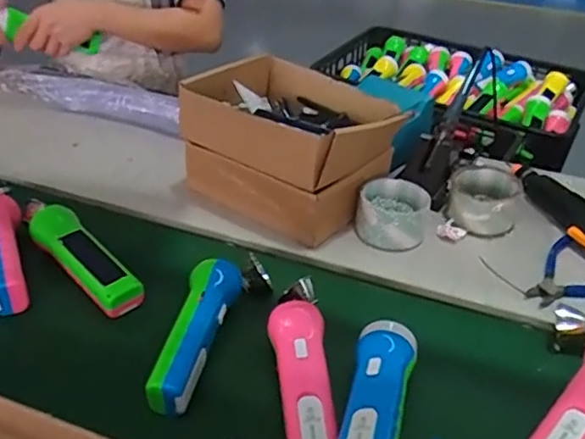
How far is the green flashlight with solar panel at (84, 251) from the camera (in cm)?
66.1
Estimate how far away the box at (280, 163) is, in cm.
78.1
